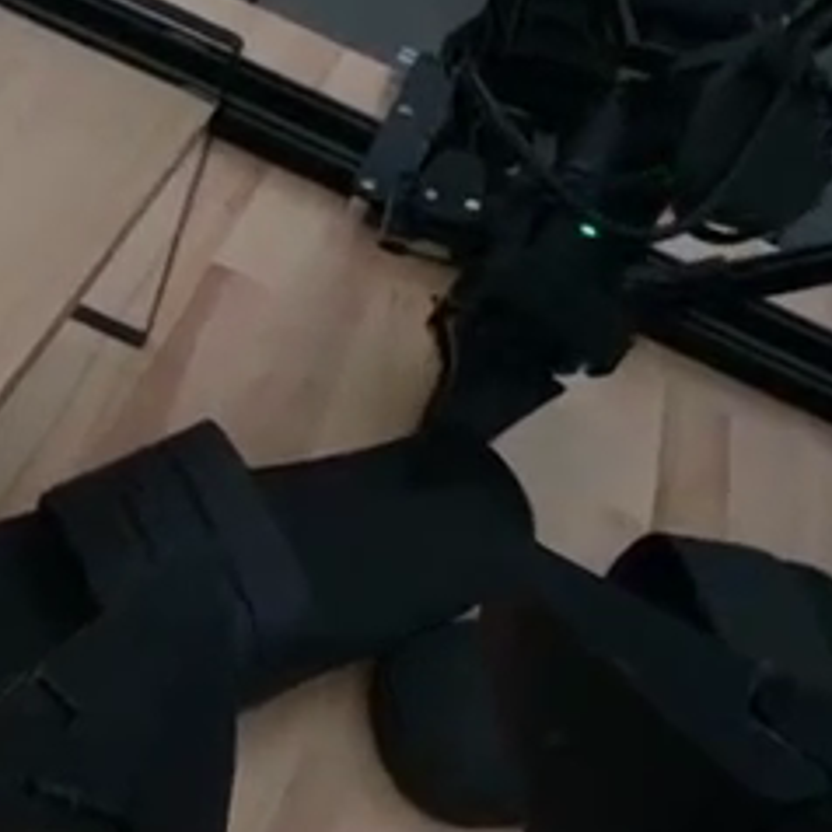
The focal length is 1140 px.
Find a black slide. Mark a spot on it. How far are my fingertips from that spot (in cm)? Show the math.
Where the fingertips would meet: at (364, 600), depth ≈ 11.0 cm
Black slide: at (347, 543), depth ≈ 49.7 cm
Forward = object depth - fingertip depth = 49.7 - 11.0 = 38.7 cm
Right of the fingertips ≈ 2.9 cm
Down from the fingertips ≈ 4.3 cm
Distance = sqrt(forward^2 + right^2 + down^2) = sqrt(38.7^2 + 2.9^2 + 4.3^2) = 39.0 cm
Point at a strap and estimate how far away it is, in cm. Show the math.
Location: (162, 508)
Opposite edges: (100, 605), (267, 510)
Size in the image = sqrt((267 - 100)^2 + (605 - 510)^2) = 192 px
True size ≈ 7.6 cm
Depth = focal length * true size / size in the image = 1140 * 7.6 / 192 = 45.1 cm
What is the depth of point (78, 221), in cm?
41.5
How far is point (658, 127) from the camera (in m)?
0.455
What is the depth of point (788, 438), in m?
0.708
